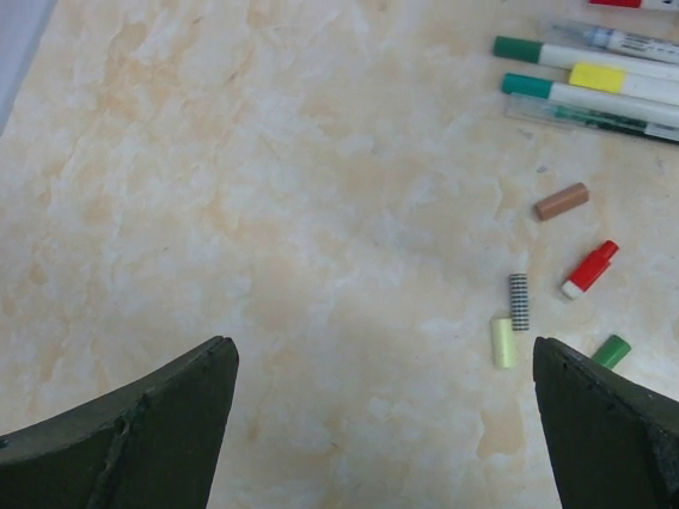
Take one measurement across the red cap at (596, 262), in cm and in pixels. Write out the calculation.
Physical span: about 3.3 cm
Edge pixels: (576, 285), (614, 244)
Apparent span = sqrt((614 - 576)^2 + (285 - 244)^2) = 56 px
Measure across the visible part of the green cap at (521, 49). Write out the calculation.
Physical span: about 2.9 cm
Edge pixels: (494, 45), (540, 53)
Apparent span = sqrt((540 - 494)^2 + (53 - 45)^2) = 47 px
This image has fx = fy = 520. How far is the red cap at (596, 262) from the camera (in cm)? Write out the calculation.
Distance from the camera = focal length * physical span / apparent span = 520 * 3.3 / 56 = 30.6 cm
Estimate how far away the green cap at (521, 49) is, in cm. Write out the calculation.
Distance from the camera = focal length * physical span / apparent span = 520 * 2.9 / 47 = 32.1 cm
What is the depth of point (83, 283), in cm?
39.7
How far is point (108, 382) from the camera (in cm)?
38.8
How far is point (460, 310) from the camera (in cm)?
33.2
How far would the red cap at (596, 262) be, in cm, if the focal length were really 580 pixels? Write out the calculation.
Distance from the camera = focal length * physical span / apparent span = 580 * 3.3 / 56 = 34.2 cm
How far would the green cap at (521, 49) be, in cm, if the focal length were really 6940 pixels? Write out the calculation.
Distance from the camera = focal length * physical span / apparent span = 6940 * 2.9 / 47 = 428.2 cm
